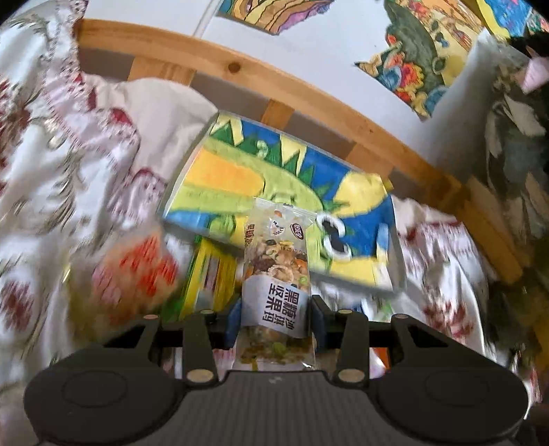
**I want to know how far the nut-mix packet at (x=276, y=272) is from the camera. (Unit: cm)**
Around 14.8 centimetres.

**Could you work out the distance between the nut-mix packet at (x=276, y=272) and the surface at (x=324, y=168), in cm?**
Around 35.5 centimetres.

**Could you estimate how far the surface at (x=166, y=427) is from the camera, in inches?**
Around 1.5 inches.

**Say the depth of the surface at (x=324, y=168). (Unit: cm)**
Around 46.6 centimetres.

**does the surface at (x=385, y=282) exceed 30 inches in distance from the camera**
No.

